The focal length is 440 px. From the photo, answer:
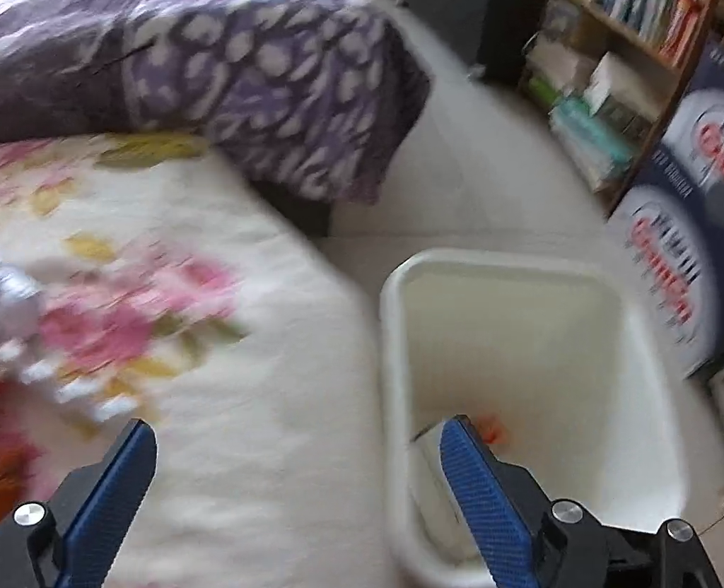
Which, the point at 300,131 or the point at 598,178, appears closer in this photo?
the point at 300,131

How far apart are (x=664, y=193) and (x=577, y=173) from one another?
29.5cm

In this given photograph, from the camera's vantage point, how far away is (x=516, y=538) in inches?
2.80

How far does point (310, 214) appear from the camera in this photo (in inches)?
24.63

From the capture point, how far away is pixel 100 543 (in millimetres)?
65

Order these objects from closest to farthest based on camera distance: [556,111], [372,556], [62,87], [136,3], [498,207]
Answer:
1. [372,556]
2. [62,87]
3. [136,3]
4. [498,207]
5. [556,111]

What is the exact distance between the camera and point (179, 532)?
18.4 cm

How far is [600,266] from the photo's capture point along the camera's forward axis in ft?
2.42

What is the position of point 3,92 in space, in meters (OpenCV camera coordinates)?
(-0.389, -0.239, 0.326)

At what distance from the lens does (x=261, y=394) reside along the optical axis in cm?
23.7

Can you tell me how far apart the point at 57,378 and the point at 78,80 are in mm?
345

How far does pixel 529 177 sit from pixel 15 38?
36.98 inches

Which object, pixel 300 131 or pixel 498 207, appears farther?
pixel 498 207

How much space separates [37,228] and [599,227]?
0.93m

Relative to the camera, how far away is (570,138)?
844 mm

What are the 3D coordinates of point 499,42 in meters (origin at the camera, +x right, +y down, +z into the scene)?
(0.386, -0.662, 0.980)

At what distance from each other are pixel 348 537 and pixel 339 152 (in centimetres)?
36.4

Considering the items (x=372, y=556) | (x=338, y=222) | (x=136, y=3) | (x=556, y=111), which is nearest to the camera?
(x=372, y=556)

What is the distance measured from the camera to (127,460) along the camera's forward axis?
0.280 feet

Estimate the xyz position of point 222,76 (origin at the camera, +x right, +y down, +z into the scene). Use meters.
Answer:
(-0.136, -0.226, 0.392)

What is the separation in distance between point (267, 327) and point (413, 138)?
72.9cm

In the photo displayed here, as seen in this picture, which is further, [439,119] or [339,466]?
[439,119]

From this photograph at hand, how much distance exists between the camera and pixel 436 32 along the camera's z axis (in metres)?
1.23
